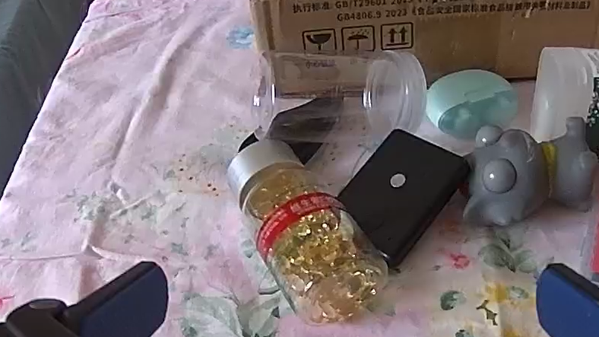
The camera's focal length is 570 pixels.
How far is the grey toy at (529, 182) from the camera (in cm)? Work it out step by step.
Actual size: about 4.1 cm
Edge pixels: (524, 132), (532, 212)
Size in pixels = sqrt((532 - 524)^2 + (212 - 132)^2) = 80 px
Depth = focal length * actual size / size in pixels = 570 * 4.1 / 80 = 29.2 cm
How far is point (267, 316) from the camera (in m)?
0.259
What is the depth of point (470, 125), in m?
0.337
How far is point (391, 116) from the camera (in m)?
0.327
